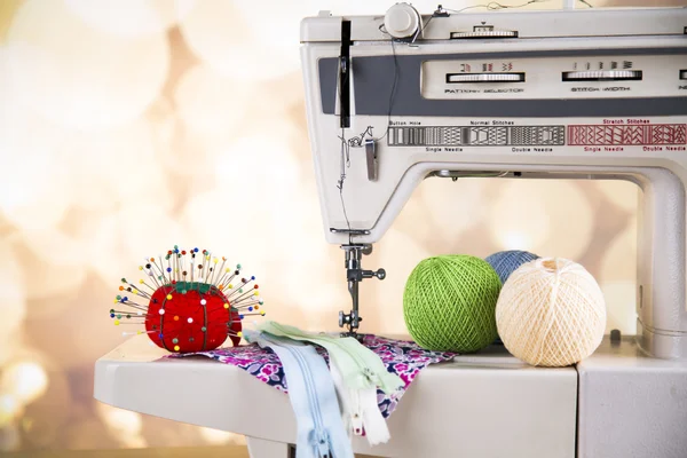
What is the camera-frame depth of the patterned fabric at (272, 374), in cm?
100.0
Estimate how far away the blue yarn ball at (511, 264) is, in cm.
110.7
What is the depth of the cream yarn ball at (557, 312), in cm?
98.9
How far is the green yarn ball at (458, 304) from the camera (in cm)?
103.3
